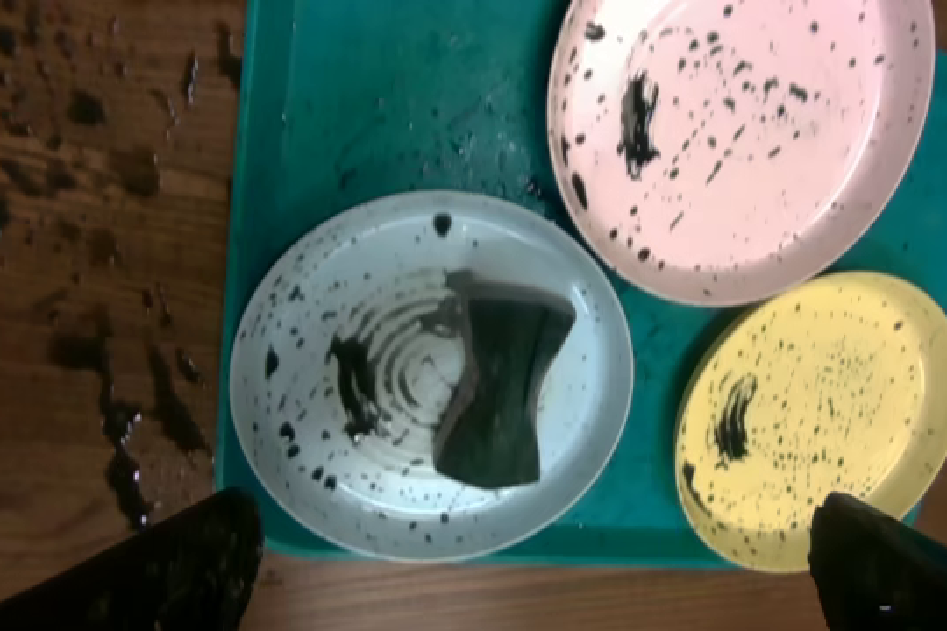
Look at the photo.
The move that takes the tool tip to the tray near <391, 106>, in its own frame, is 63 mm to the left, 46 mm up and 192 mm forward.
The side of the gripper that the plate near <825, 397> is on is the right.
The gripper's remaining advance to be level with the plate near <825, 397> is 211 mm.
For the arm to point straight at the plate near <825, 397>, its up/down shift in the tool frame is 119 mm down.
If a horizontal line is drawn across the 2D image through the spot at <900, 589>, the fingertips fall above it.
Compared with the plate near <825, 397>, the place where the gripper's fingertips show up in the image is lower.
